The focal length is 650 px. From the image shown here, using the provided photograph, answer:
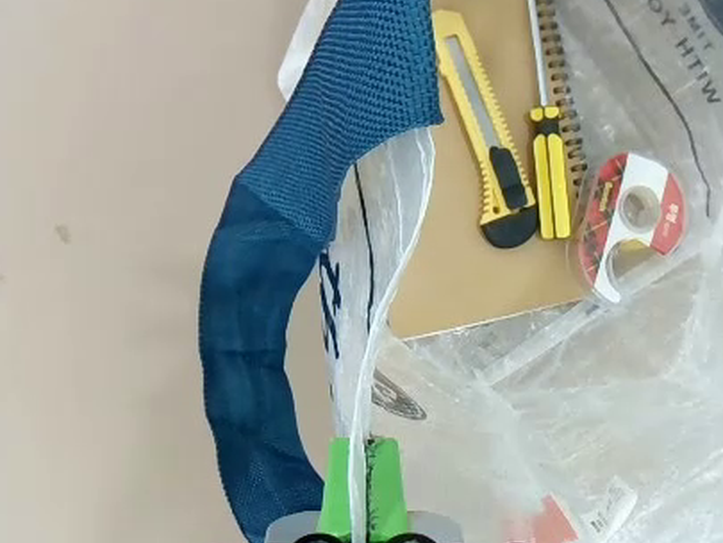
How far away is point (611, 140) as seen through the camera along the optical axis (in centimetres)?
38.9

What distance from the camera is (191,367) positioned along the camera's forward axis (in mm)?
389

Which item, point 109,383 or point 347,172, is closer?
point 347,172

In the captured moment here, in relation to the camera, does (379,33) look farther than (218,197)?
No

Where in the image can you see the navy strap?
(299, 275)

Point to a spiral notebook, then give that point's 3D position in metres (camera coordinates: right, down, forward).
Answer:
(475, 263), at (0.063, -0.005, 0.355)

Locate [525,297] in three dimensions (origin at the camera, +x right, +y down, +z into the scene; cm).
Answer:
(9.3, 1.5, 35.8)

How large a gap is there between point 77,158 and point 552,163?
0.950 feet

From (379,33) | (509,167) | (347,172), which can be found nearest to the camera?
(379,33)

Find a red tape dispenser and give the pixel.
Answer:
[627,215]

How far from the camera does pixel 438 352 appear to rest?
38.1cm

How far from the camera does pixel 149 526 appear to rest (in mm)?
392

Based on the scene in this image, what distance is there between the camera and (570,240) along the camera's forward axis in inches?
13.99

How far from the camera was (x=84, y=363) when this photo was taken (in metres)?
0.387

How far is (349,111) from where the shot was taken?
117mm

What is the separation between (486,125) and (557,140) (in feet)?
0.136

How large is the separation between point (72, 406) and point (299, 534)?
1.087 ft

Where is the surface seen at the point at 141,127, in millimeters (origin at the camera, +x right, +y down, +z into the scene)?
(-137, -90, 383)

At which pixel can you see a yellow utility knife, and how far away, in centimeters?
(482, 131), 34.6 centimeters

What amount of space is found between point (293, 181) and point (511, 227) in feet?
0.746

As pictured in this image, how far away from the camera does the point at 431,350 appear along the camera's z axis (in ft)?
1.250
